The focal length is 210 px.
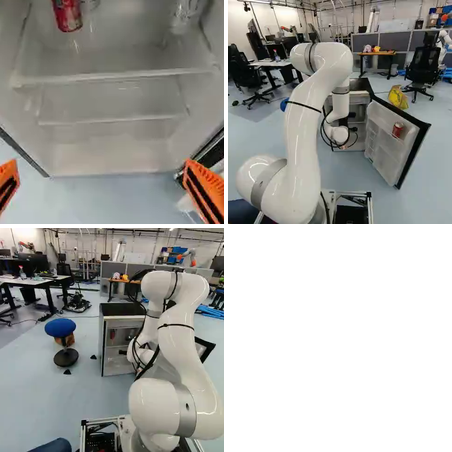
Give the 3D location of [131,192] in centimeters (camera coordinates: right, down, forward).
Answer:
(6.1, 25.7, 66.8)

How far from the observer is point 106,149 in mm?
716

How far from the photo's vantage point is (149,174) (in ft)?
2.309

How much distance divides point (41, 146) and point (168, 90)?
39.7cm

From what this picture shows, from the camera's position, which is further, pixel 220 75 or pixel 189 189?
pixel 220 75

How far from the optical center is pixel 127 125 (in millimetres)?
727

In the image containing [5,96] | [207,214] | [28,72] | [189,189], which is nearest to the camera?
[207,214]

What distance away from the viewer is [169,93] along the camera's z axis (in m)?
0.618

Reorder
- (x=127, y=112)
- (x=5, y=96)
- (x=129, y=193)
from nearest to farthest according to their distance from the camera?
(x=5, y=96) < (x=127, y=112) < (x=129, y=193)

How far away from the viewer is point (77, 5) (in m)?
0.422

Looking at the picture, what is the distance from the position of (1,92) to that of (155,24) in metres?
0.458

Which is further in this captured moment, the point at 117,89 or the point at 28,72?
the point at 117,89

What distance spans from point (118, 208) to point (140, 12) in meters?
0.571

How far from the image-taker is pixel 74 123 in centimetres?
54.1

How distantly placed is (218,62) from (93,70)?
0.332 metres

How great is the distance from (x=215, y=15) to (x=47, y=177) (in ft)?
2.075

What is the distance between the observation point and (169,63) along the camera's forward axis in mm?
623

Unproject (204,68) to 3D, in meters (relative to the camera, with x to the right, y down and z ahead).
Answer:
(0.172, -0.081, 0.410)

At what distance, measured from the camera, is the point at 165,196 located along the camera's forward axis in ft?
2.181

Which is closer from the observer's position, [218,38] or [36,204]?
[218,38]

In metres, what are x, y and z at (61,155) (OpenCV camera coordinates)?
(-0.171, 0.147, 0.699)

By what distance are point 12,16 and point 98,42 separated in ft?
0.915

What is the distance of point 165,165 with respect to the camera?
2.277 ft
